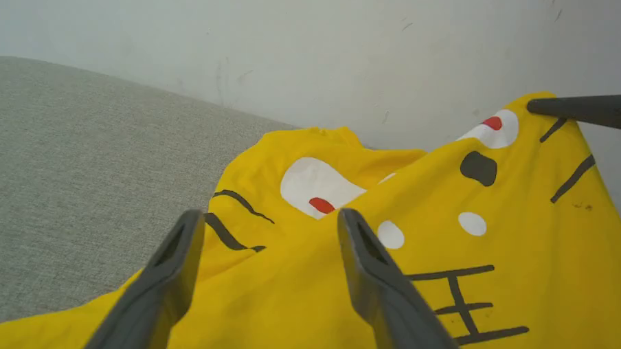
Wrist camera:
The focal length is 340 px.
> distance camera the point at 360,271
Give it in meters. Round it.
0.08 m.
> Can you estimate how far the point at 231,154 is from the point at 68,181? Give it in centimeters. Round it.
12 cm.
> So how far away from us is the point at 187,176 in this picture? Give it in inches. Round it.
10 in.
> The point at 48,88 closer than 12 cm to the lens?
Nope.
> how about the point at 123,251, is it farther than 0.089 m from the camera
Yep.
